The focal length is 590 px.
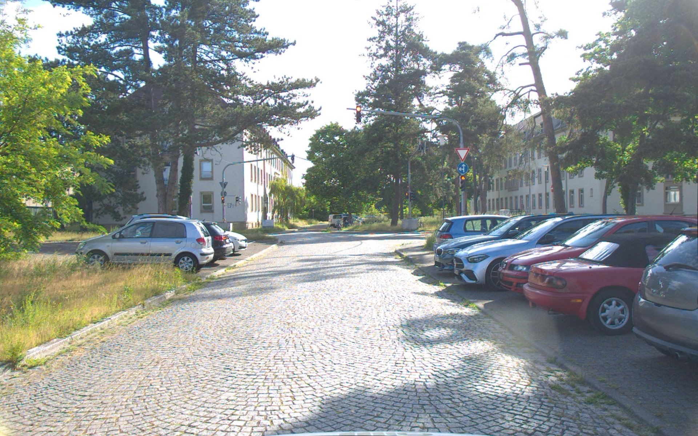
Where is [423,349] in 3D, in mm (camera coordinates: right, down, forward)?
(808, 1511, 6895)

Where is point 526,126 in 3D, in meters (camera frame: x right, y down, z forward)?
(10.80, -5.27, 36.85)

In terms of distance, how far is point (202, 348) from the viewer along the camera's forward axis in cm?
704

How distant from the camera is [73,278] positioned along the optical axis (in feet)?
47.6

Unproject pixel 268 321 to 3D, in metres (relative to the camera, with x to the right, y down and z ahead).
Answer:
(-1.27, 1.50, 8.60)

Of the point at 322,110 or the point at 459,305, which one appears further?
the point at 322,110

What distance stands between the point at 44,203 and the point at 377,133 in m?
44.3

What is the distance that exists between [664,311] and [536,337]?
7.05 ft

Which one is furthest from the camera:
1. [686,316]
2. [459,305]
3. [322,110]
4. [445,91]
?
[445,91]

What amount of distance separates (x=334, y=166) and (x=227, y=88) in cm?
3620

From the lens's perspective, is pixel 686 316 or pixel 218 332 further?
pixel 218 332

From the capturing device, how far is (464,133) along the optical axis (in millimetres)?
50715

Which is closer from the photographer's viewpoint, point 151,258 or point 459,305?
point 459,305

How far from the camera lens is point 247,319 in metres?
8.89

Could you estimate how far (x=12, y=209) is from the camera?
1460 centimetres

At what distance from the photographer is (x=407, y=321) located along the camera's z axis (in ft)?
28.8

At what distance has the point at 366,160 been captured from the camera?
6020cm

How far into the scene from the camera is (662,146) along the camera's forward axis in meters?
16.8

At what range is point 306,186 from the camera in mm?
74789

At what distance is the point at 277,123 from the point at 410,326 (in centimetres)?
2728

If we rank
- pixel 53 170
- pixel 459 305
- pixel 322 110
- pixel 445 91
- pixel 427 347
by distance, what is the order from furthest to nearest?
pixel 445 91 → pixel 322 110 → pixel 53 170 → pixel 459 305 → pixel 427 347

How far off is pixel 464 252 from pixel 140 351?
24.4ft

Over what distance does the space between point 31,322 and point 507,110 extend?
30242mm
